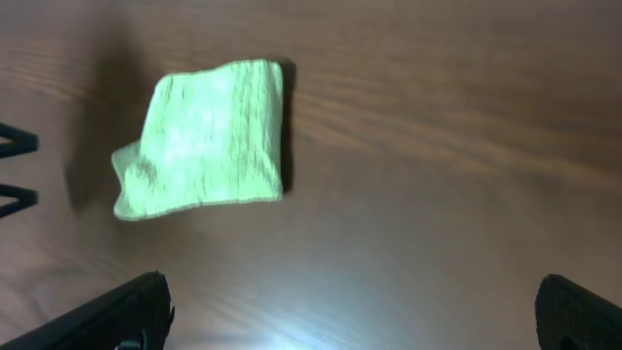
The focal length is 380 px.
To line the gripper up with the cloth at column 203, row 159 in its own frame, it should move 13.8 cm to the left and 7.1 cm down.
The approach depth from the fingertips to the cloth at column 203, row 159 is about 25.1 cm.
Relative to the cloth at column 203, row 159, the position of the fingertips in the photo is lower.
